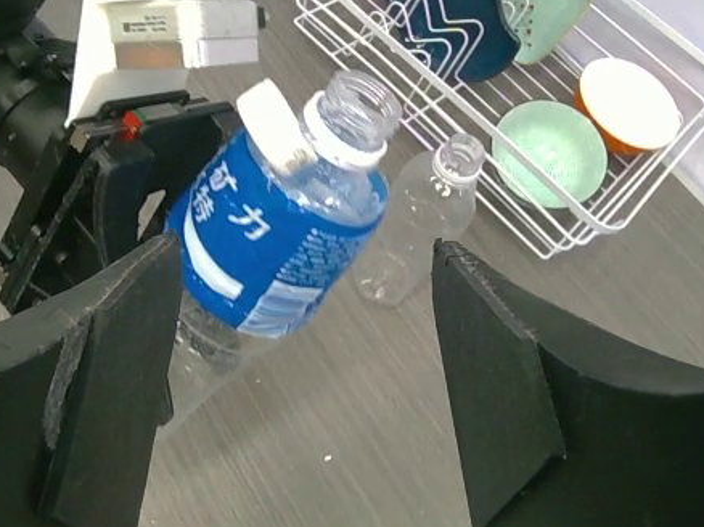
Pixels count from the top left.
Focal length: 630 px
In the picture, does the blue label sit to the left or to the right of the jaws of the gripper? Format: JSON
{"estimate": "left"}
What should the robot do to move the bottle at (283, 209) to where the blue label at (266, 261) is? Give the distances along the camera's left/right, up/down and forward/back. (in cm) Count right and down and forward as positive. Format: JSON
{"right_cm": -0.6, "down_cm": 1.8, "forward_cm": 0.9}
